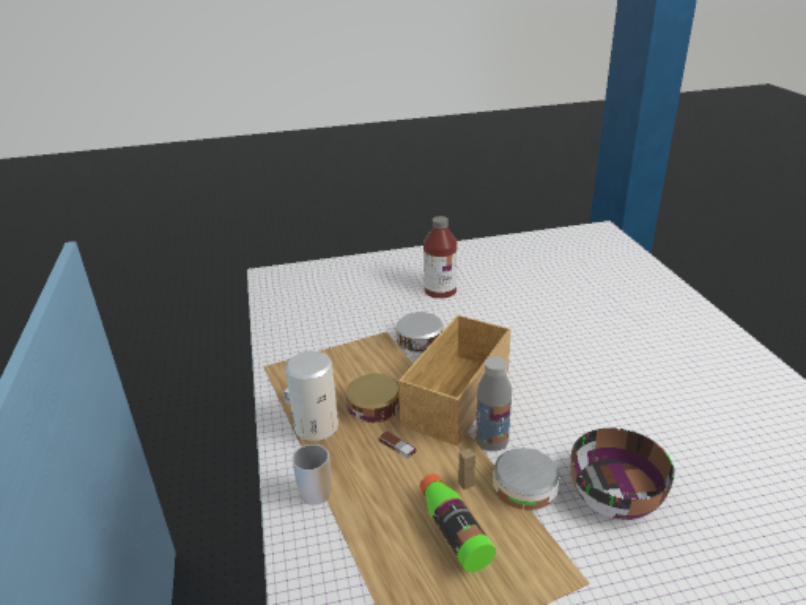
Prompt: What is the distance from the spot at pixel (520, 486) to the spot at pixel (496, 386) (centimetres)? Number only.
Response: 13.2

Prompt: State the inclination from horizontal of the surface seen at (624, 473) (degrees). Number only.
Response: 0

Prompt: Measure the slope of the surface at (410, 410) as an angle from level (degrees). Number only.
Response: 90

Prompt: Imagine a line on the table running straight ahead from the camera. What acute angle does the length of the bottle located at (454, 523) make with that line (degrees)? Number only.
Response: 23

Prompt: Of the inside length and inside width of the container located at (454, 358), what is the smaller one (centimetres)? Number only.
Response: 8.9

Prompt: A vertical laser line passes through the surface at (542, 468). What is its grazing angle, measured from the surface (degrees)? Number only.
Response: 90

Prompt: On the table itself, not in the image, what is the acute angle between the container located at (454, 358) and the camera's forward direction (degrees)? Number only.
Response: 30

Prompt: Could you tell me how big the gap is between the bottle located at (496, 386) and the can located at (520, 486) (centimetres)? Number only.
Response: 3.2

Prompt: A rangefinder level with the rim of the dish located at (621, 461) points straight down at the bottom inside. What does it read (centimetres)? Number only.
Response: 4.8

